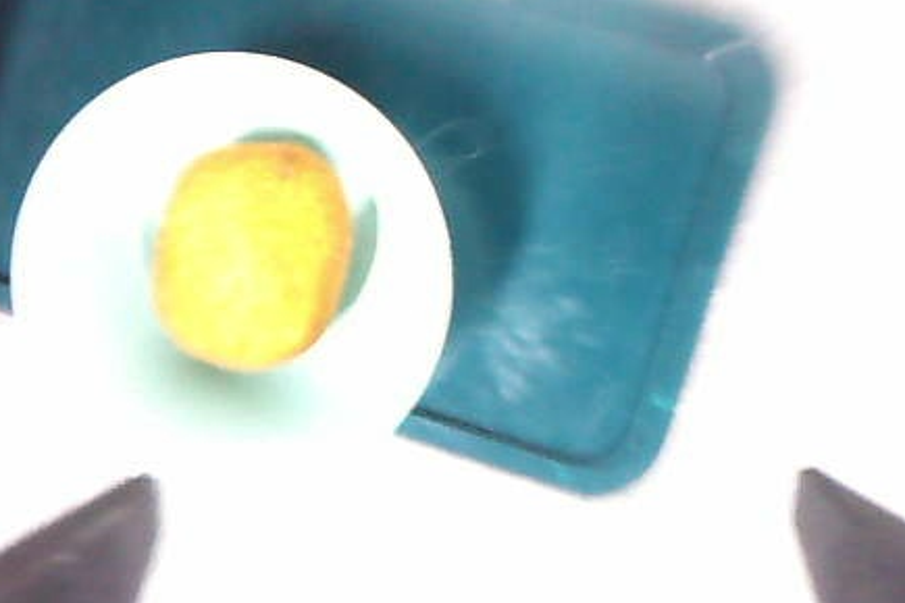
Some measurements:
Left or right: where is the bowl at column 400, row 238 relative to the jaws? left
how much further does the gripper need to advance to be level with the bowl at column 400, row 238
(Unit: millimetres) roughly 159 millimetres
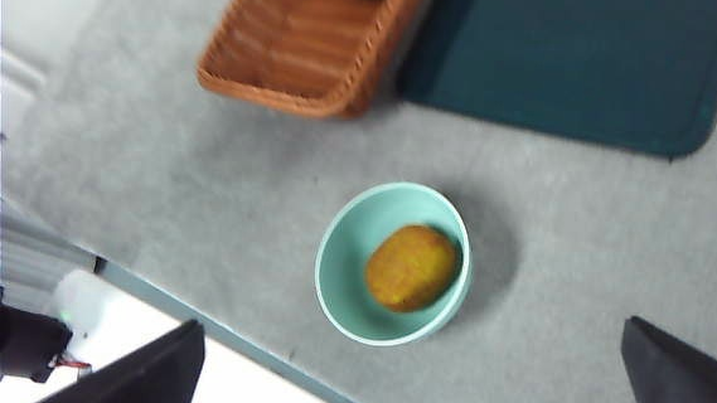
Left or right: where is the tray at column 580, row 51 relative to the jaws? right
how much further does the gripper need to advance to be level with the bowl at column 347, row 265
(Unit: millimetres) roughly 293 millimetres
